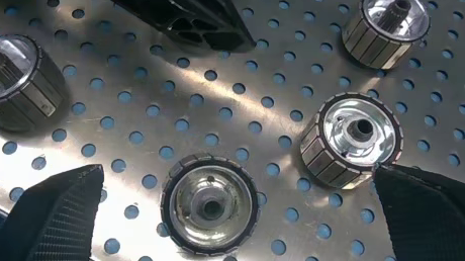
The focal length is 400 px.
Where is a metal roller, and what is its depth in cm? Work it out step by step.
Pixel: (354, 134)
Edges: (306, 166), (391, 111)
Apparent span = √((391 - 306)² + (166 - 111)²) = 101 px
True span ≈ 4.5 cm
Distance from the camera = focal length · true span / apparent span = 400 · 4.5 / 101 = 17.8 cm
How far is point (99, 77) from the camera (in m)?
0.202
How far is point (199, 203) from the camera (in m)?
0.154
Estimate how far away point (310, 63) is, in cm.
21.8
